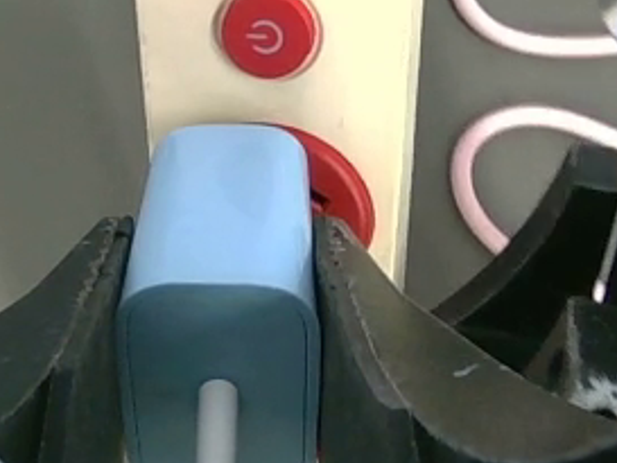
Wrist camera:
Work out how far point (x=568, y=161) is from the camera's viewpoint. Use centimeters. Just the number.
19.6
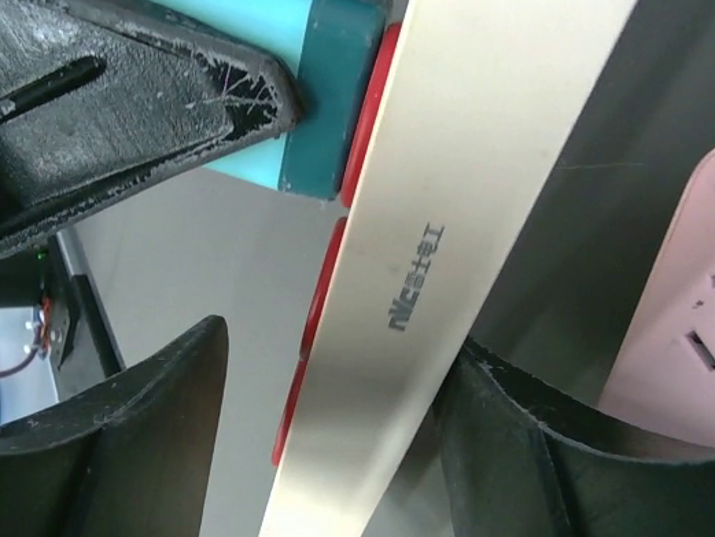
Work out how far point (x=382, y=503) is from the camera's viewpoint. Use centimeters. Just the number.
19.7
